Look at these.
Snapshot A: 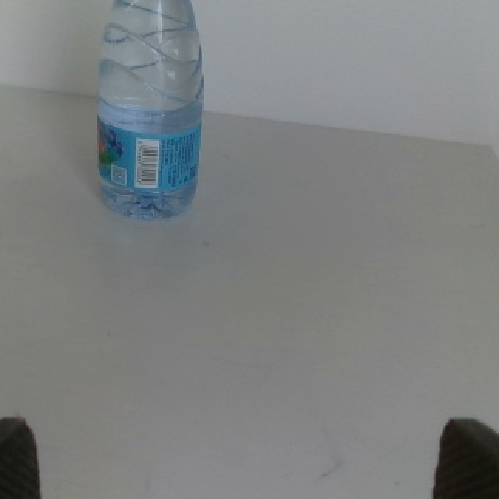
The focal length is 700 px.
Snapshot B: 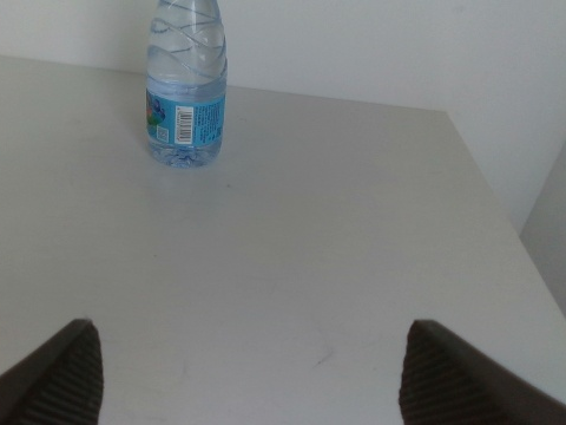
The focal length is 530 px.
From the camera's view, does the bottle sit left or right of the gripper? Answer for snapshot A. left
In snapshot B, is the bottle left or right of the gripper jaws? left
